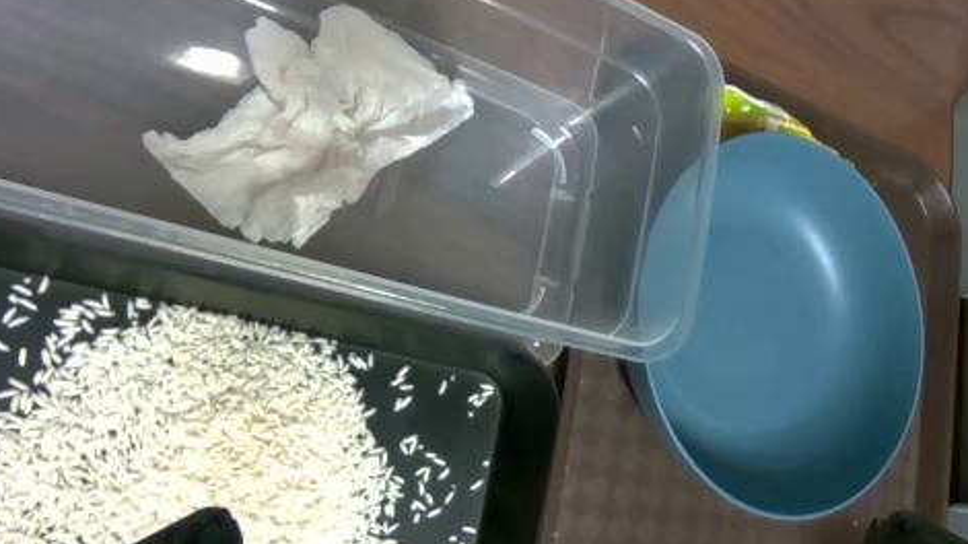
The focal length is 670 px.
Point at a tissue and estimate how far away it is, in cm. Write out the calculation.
Position in the image: (351, 104)
Edges: (215, 216), (396, 36)
Size in the image = √((396 − 215)² + (216 − 36)²) = 255 px
Real size ≈ 10.2 cm
Depth = focal length × real size ÷ size in the image = 670 × 10.2 ÷ 255 = 26.8 cm
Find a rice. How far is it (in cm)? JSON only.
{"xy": [186, 413], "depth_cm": 25.9}
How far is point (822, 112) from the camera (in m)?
0.436
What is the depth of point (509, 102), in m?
0.330
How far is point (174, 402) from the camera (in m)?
0.258
